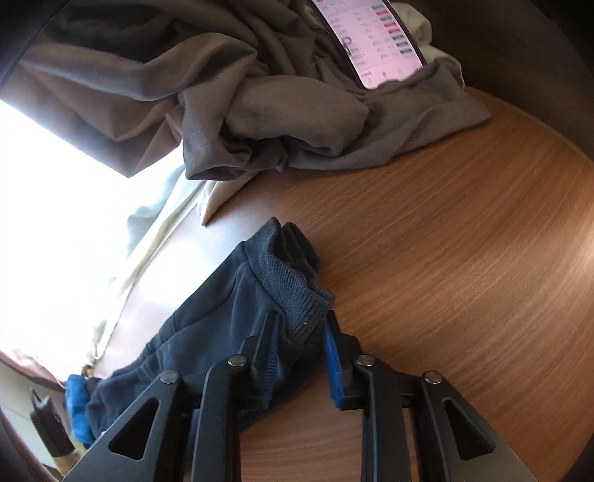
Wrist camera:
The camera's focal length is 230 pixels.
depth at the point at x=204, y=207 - 28.7 cm
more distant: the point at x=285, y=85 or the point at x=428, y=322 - the point at x=285, y=85
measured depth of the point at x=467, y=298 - 9.0 cm
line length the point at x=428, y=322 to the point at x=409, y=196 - 8.0 cm
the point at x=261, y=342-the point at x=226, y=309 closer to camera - the point at x=261, y=342
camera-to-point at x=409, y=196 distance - 13.4 cm
